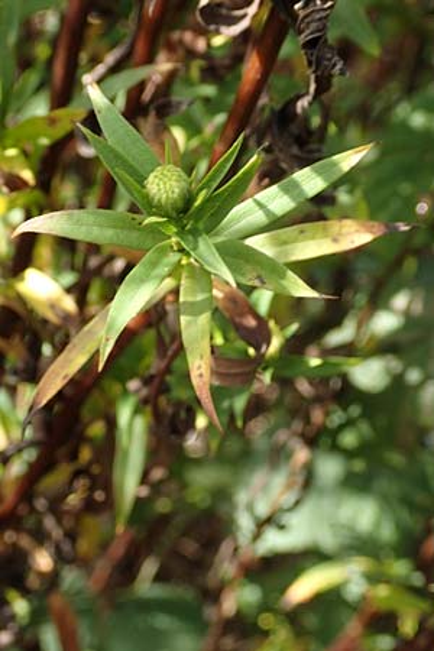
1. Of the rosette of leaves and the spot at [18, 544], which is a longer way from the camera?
The spot at [18, 544] is the more distant one.
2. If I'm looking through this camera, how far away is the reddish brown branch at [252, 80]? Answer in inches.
That's 20.3 inches.
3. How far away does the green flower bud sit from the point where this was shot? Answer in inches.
It's 18.5 inches away.
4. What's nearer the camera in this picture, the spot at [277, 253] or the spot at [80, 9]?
The closer one is the spot at [277, 253].
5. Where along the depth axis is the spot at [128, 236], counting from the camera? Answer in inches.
Estimated at 18.7 inches.
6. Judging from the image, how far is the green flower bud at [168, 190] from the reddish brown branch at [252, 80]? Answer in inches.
Roughly 2.6 inches.
